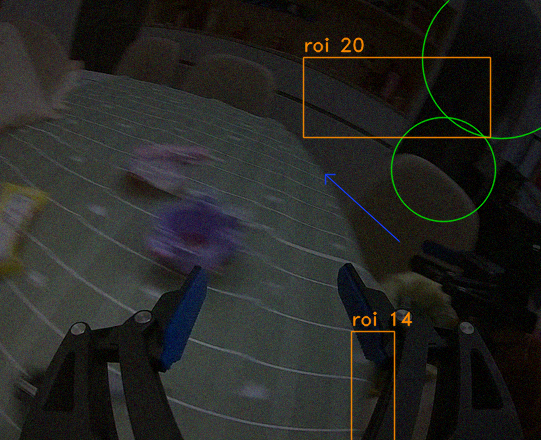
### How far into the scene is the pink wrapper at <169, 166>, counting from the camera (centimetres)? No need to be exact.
About 28 centimeters

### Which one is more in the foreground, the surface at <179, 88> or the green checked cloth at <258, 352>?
The green checked cloth at <258, 352>

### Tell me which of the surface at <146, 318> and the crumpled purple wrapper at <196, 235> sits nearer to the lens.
The surface at <146, 318>

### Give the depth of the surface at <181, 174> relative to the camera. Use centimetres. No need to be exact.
About 29 centimeters

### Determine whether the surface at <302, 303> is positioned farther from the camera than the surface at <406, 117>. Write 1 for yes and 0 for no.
0

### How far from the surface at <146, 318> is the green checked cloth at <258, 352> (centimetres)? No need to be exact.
About 12 centimeters

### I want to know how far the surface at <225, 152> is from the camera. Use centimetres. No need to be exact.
About 37 centimeters

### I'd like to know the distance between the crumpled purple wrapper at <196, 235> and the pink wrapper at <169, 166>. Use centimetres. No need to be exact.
About 15 centimeters

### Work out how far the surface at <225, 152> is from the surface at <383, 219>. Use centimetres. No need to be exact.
About 45 centimeters

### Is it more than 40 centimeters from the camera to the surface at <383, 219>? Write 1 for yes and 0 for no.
1

